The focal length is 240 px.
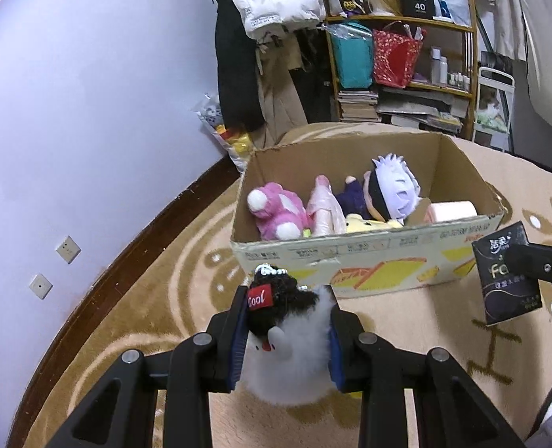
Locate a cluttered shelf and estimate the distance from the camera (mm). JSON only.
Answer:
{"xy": [402, 51], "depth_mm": 710}

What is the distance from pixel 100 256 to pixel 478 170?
1.295 m

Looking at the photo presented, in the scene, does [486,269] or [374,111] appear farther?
[374,111]

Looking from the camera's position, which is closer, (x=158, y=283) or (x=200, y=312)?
(x=200, y=312)

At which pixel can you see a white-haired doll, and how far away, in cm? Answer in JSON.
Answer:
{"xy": [390, 187], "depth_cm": 25.1}

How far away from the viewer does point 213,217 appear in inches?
15.96

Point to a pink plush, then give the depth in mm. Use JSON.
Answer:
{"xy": [276, 208], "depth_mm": 237}

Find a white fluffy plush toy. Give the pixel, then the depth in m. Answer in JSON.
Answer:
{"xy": [299, 351], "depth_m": 0.085}

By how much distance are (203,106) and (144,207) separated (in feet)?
1.816

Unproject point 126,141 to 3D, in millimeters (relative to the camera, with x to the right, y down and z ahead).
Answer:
(-631, -351, 848)

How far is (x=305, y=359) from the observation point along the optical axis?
0.278 ft

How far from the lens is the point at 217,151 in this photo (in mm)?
1313

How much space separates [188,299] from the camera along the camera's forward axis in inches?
11.51

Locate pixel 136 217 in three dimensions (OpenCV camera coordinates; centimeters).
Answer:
(-64.1, -3.4, 99.2)

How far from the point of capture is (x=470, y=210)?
18.4 centimetres

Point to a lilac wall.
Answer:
(70, 129)

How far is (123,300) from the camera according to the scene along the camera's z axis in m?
0.308

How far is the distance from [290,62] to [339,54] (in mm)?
238

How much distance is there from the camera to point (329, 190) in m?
0.277

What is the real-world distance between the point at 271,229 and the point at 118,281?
1.035 meters

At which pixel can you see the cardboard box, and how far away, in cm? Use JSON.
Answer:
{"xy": [367, 257], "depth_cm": 18.5}

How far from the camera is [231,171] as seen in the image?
1.404 m
